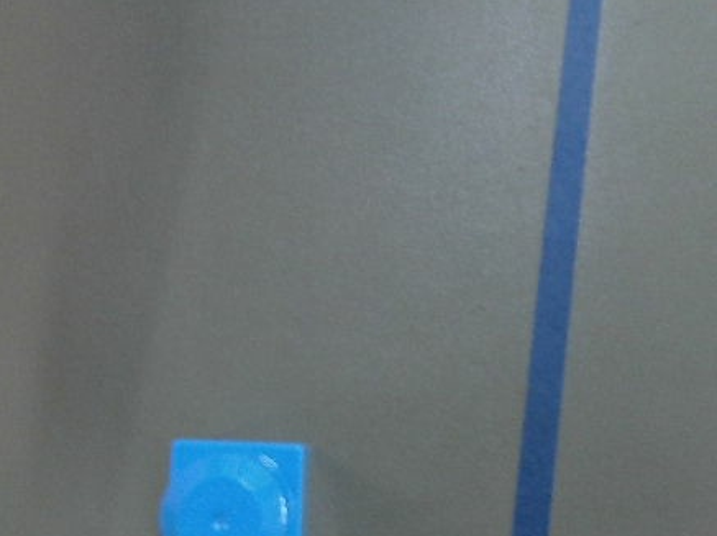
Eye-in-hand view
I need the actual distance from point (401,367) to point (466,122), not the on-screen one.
Straight line: 3 inches.

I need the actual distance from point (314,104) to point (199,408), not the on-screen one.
Straight line: 4 inches.

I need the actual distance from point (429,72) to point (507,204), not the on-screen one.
Straight line: 2 inches.

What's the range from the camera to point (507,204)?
About 9 inches.

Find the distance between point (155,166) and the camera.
Roughly 9 inches.

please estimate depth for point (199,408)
Somewhere near 8 inches.

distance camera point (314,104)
The depth is 9 inches.

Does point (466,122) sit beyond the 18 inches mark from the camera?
no

